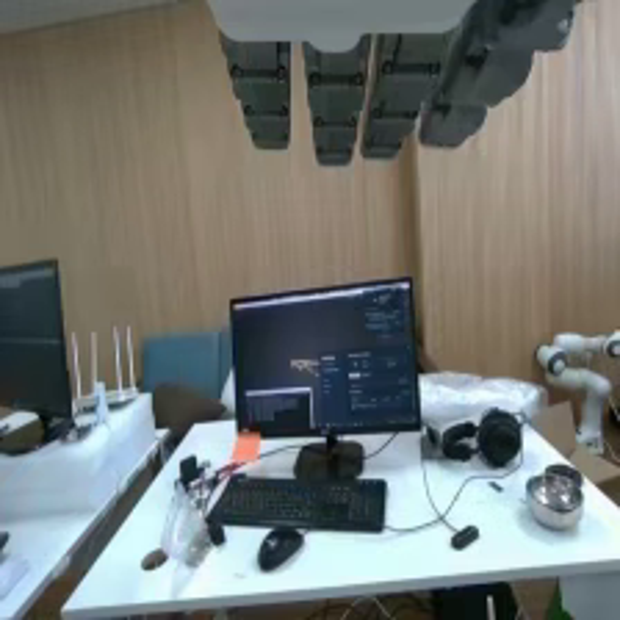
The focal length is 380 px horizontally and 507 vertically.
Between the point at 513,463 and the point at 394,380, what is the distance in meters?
0.367

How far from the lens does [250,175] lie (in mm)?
2808

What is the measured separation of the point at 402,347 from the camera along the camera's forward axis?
108.1 cm

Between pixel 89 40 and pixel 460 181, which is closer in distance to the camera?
pixel 460 181

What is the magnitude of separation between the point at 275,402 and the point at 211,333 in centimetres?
167.7

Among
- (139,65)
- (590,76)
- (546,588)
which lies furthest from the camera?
(139,65)

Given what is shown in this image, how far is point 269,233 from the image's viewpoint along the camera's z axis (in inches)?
111.75

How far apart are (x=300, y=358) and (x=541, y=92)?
7.697ft

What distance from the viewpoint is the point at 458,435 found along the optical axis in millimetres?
1133

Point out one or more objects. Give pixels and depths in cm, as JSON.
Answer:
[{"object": "mouse", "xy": [280, 549], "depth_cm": 82.2}, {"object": "white worktop", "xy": [430, 552], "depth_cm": 79.9}, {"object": "keyboard", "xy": [300, 505], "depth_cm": 97.2}, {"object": "monitor", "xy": [325, 361], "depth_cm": 112.0}]

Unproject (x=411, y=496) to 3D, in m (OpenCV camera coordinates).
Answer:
(0.248, 0.364, 0.968)

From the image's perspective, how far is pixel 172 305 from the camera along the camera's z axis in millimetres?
2930

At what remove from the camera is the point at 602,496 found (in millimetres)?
886

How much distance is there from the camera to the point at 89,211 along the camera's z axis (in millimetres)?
2928

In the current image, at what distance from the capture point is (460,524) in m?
0.861

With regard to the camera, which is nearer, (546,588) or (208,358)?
(546,588)

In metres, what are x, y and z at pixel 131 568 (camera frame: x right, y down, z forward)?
(-0.417, 0.449, 0.860)

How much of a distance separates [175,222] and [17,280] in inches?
72.84
